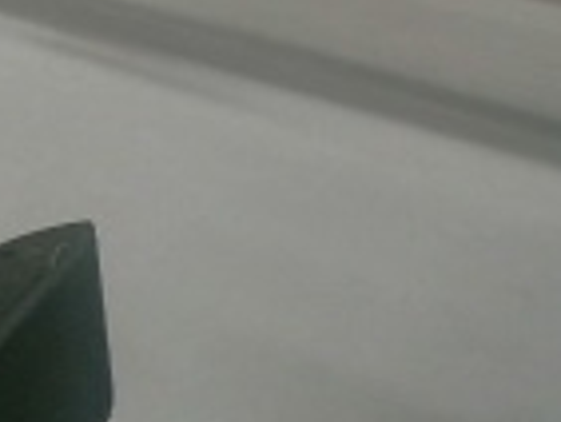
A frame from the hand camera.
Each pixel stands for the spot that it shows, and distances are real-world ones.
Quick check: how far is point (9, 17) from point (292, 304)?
About 95 millimetres, straight-line.

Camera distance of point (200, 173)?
About 164 millimetres from the camera.

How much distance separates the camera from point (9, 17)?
194 millimetres, roughly.

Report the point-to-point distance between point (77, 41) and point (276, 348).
Approximately 84 millimetres.

